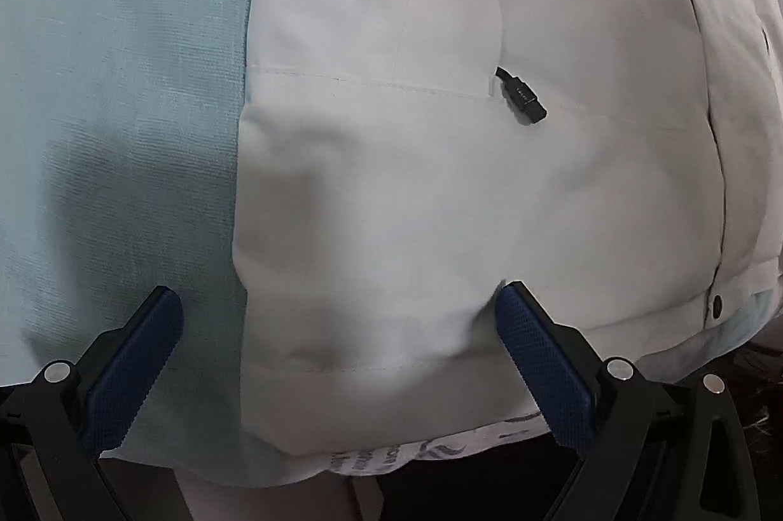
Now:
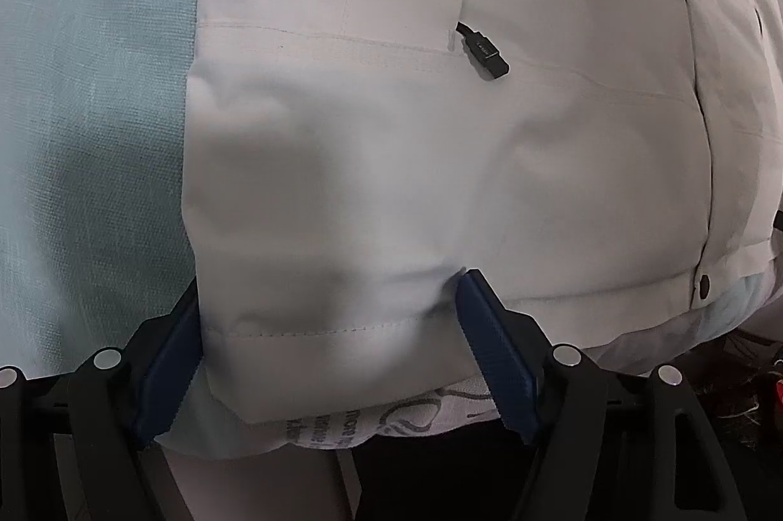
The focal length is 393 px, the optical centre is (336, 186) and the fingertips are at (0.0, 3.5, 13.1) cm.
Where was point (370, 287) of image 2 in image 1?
[417, 325]
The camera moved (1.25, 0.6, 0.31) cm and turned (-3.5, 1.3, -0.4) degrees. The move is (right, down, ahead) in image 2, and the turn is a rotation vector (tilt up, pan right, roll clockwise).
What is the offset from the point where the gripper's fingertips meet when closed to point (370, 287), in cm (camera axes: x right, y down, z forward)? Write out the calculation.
Match in image 1: (417, 325)
Lens distortion: too large to triangulate
Depth ≈ 10.2 cm
Right of the camera = (x − centre x) × depth / focal length = (370 − 336) × 10.2 / 393 = 0.9 cm
Down from the camera = (y − centre y) × depth / focal length = (287 − 186) × 10.2 / 393 = 2.6 cm
From the fingertips = (right, down, depth) − fingertips = (0.9, 2.6, 10.2) − (0.0, 3.5, 13.1) = (0.9, -0.9, -2.9) cm
Is that point where the fingertips would close? maybe
